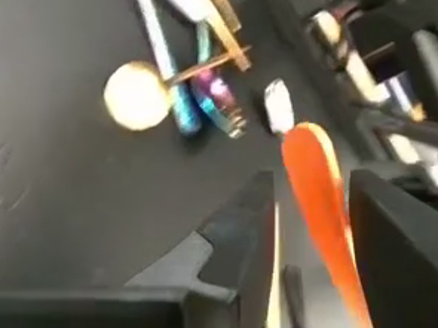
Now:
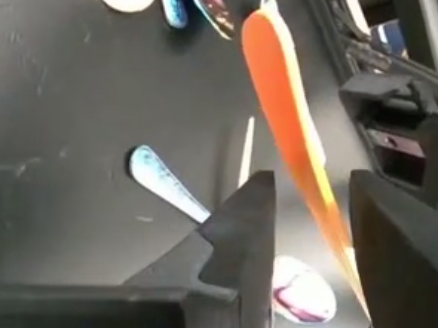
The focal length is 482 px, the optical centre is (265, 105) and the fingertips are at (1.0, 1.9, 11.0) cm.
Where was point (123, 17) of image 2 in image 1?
[140, 133]
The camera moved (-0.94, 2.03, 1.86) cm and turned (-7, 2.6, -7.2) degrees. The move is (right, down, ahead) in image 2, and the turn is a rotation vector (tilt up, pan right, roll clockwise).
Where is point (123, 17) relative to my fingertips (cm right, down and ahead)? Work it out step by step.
Match in image 1: (140, 133)
Lens distortion: small
Without the rotation = (140, 133) rotated by (7, -2.6, 7.2) degrees = (117, 57)
Disparity in y = 57 - 17 = 40 px
Pixels from centre = 57 - 105 = -48 px
Depth = (focal length * move down - pixels from centre * move ahead) / disparity = (482 * 2.03 - (-48) * 1.86) / 40 = (978.46 - (-89.28)) / 40 = 1067.74 / 40 = 26.7 cm
Right of the camera = (x - centre x) * depth / focal length = (123 - 265) * 26.7 / 482 = -7.9 cm
Down from the camera = (y - centre y) * depth / focal length = (17 - 105) * 26.7 / 482 = -4.9 cm
Offset = (right, down, depth) - fingertips = (-7.9, -4.9, 26.7) - (1.0, 1.9, 11.0) = (-8.9, -6.8, 15.7) cm
Between the fingers? no
